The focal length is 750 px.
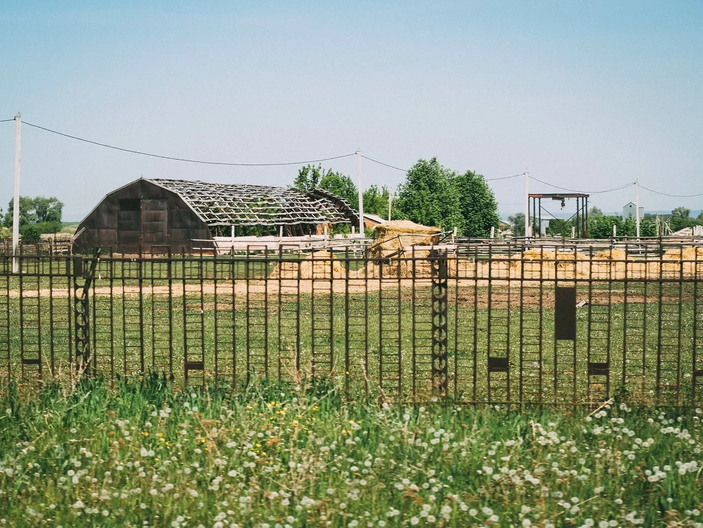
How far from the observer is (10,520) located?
5437mm

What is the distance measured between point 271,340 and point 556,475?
27.8 ft

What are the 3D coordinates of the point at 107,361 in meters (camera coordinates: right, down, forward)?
(-3.63, 1.45, 11.08)

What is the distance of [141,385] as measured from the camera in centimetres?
834

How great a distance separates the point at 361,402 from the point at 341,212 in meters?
53.6

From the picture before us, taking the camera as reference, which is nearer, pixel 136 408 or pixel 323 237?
pixel 136 408

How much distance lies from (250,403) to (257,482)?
1.79 metres

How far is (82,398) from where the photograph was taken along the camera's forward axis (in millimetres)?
7561

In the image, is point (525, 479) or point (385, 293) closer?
point (525, 479)

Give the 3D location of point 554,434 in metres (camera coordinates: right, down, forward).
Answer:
(1.76, 1.48, 6.55)

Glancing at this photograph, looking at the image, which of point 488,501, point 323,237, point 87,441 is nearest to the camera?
point 488,501

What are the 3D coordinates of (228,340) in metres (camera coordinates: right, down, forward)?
(-2.31, 1.43, 14.00)

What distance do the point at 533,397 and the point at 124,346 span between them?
5.11m

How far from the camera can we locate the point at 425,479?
6084mm

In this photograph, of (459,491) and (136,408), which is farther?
(136,408)

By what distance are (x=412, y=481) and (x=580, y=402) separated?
2.99m

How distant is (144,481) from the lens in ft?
19.4

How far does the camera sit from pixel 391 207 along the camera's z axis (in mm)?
74977

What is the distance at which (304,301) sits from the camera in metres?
19.9

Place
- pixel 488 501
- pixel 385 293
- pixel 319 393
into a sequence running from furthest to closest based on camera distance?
pixel 385 293 → pixel 319 393 → pixel 488 501

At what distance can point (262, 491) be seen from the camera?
585 centimetres

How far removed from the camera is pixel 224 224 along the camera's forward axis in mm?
44195

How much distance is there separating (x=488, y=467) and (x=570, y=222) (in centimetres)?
7707
